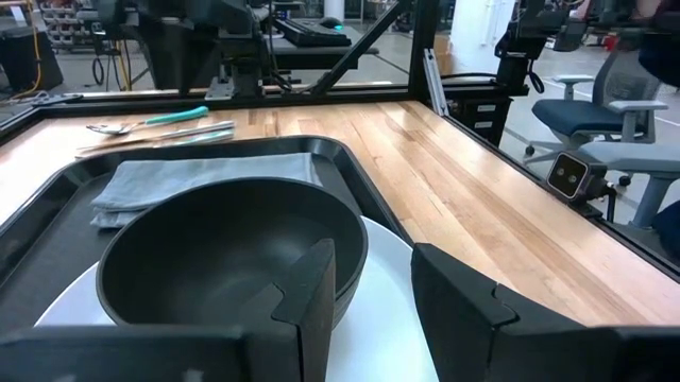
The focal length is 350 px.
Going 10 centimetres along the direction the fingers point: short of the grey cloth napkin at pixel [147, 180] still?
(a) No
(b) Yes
(b) Yes

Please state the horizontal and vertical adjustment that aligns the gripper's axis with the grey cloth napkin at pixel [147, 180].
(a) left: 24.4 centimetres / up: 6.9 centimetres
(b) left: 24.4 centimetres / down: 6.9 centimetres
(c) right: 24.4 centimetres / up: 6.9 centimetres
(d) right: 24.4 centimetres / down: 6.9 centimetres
(b) left: 24.4 centimetres / down: 6.9 centimetres

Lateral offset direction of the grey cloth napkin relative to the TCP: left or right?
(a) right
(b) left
(b) left

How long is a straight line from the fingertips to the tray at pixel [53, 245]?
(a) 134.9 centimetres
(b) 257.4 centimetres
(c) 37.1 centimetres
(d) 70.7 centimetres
(c) 37.1 centimetres

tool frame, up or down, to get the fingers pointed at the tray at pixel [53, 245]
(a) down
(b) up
(a) down

